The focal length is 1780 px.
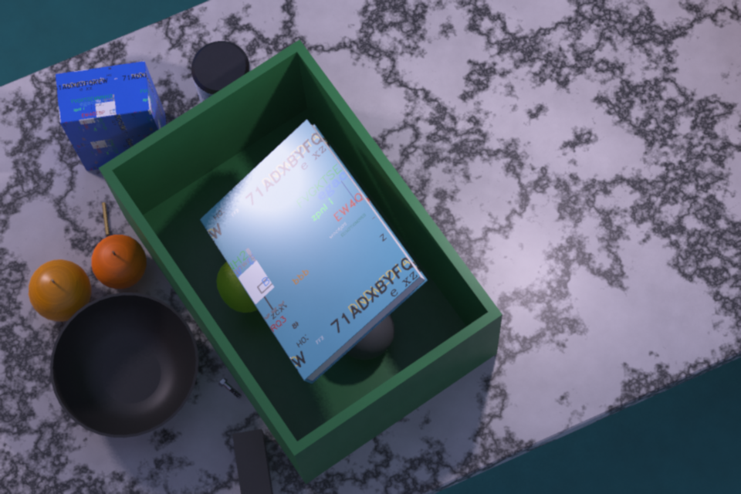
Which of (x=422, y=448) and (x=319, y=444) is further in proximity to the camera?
(x=422, y=448)

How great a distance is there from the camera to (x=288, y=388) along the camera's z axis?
6.564ft

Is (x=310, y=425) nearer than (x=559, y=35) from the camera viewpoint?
Yes

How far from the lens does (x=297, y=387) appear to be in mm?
2001

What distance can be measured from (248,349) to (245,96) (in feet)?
0.94

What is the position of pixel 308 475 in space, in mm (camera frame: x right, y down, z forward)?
(-68, 248, 1936)

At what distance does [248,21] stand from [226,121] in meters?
0.20

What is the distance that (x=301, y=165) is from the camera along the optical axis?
1.92m

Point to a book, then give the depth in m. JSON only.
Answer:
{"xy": [312, 252], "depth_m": 1.879}

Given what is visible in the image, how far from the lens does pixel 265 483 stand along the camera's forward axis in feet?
6.36

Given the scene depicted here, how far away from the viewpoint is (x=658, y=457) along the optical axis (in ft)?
9.09

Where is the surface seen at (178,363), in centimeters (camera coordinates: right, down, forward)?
(-21.6, 13.1, 200.2)

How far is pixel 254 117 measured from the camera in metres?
2.02

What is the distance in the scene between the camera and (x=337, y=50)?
2125mm

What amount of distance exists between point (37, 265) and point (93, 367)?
14.3 centimetres

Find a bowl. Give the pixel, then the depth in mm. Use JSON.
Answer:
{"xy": [124, 365], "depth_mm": 2014}

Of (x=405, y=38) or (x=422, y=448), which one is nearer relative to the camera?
(x=422, y=448)

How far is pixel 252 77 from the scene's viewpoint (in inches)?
76.14

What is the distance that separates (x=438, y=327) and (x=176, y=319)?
29.5cm
